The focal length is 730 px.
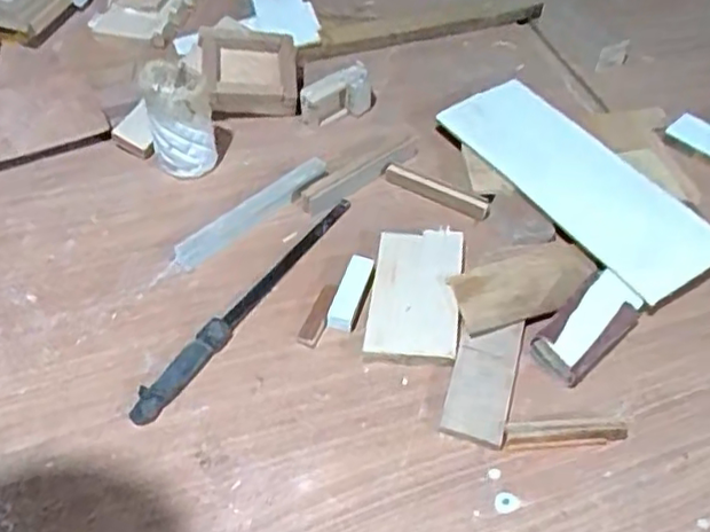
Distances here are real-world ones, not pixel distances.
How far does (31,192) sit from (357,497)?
48.1 centimetres

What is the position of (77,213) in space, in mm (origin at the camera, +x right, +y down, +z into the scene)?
(-289, -54, 763)

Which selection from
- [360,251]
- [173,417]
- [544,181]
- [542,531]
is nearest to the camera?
[542,531]

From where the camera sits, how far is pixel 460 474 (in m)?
0.576

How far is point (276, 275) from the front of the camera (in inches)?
28.06

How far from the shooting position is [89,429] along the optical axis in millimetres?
594

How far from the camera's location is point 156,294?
0.679 metres

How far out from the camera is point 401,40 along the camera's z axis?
38.63 inches

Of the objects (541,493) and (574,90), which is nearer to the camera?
(541,493)

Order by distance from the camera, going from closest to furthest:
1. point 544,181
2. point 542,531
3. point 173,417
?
point 542,531 < point 173,417 < point 544,181

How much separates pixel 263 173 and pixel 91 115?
8.87 inches

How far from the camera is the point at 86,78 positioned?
89.5 cm

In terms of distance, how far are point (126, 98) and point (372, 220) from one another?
33.0 centimetres

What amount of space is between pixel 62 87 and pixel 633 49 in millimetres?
701

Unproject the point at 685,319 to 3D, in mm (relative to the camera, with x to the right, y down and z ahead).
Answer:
(305, 49, 675)

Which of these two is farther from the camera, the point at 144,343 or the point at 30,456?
the point at 144,343

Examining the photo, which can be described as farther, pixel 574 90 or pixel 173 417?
pixel 574 90

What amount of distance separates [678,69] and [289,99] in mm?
501

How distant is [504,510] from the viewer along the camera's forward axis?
55.7cm

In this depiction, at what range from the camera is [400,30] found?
37.69 inches

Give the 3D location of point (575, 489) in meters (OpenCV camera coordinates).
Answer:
(0.171, 0.173, 0.568)

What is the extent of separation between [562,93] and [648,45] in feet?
0.447

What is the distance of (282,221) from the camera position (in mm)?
751
